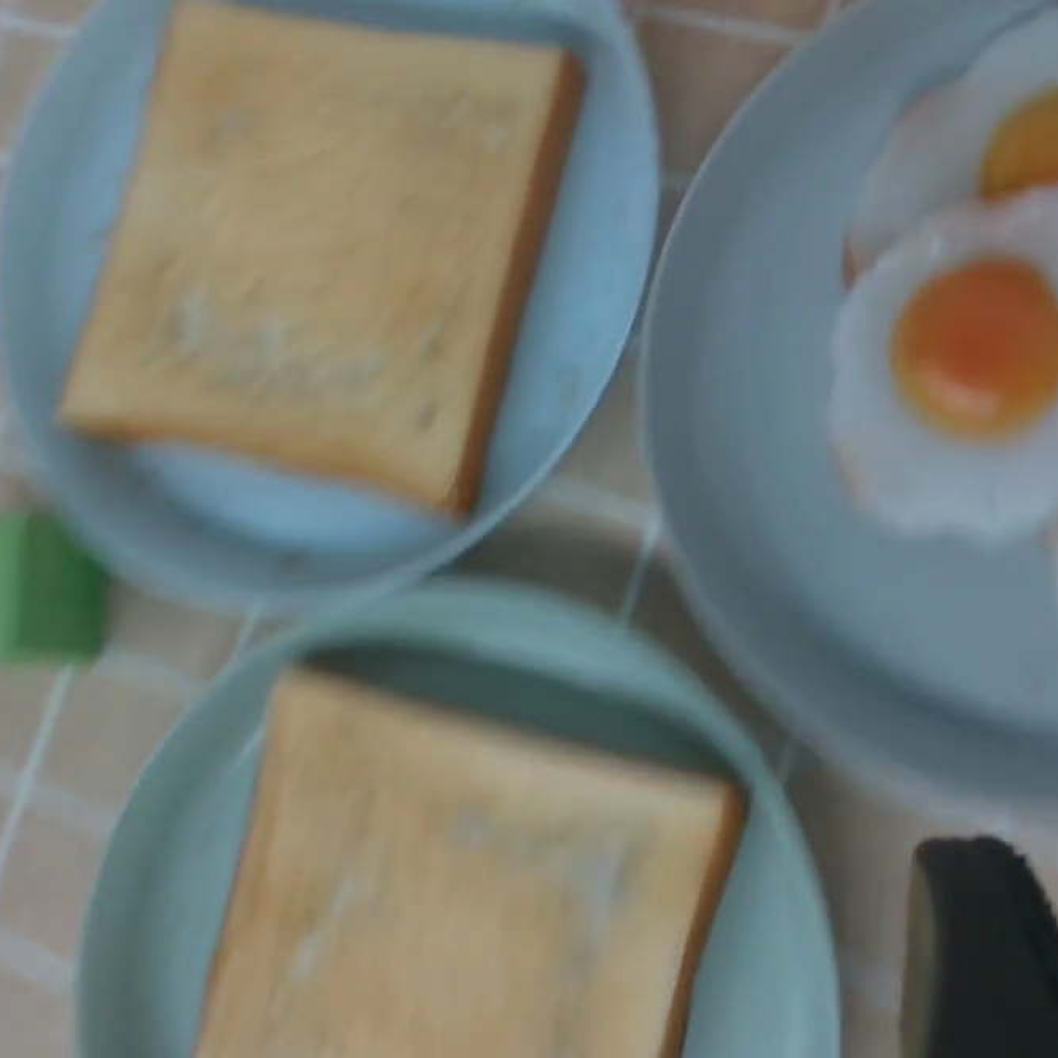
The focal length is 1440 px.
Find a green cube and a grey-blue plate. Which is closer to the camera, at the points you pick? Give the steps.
Green cube: pixel (8, 583), depth ≈ 35.8 cm
Grey-blue plate: pixel (894, 639), depth ≈ 32.1 cm
Compare the depths: 32.1 < 35.8
Closer to the camera: grey-blue plate
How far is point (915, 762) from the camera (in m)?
0.306
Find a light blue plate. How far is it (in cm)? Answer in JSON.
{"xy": [222, 531], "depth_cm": 37.7}
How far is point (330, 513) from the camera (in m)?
0.367
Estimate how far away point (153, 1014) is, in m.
0.364
